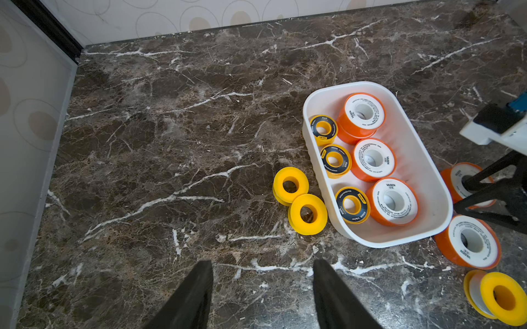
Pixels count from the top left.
Query: Which way — right or left — should the gripper move to back off from the orange-rimmed spool seen at <456, 173>?
Result: Left
Query: As seen in the picture, which way should the gripper move horizontally to make room between itself and the white storage box seen at <413, 134>?
Result: Left
Query: Is the gripper's fingertip position short of the white storage box seen at <413, 134> after moving 21 inches forward? Return a boolean.
Result: False
